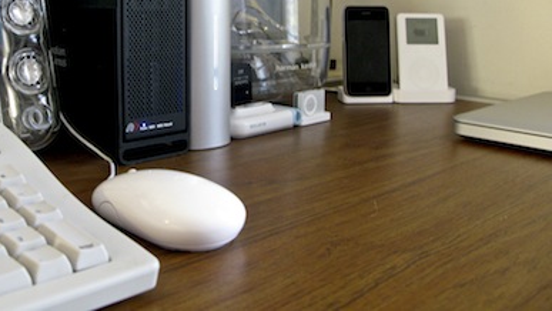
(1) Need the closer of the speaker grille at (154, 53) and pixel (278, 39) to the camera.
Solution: The speaker grille at (154, 53).
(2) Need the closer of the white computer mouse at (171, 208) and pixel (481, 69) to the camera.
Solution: The white computer mouse at (171, 208).
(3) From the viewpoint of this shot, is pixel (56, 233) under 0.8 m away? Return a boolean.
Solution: True
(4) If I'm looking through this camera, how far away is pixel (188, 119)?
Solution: 81.2 cm.
